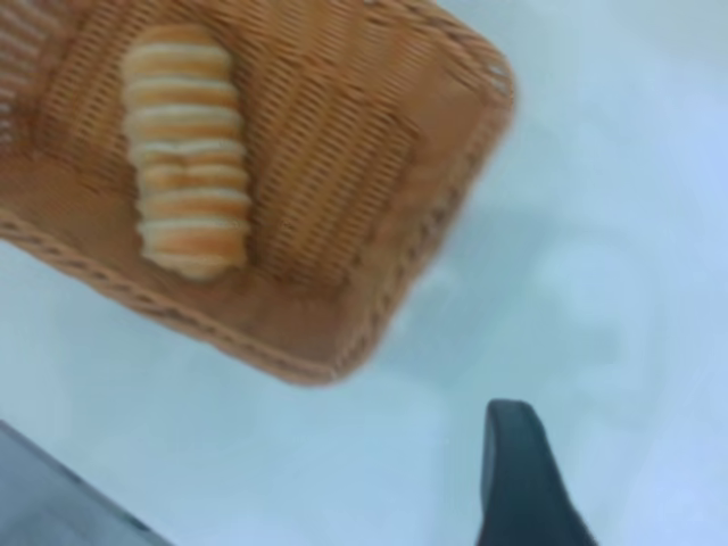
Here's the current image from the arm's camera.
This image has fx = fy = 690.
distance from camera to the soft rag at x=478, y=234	soft rag not visible
basket pixel	x=375, y=283
bread (x, y)	x=188, y=147
the point at x=407, y=514 camera distance	44.9 cm
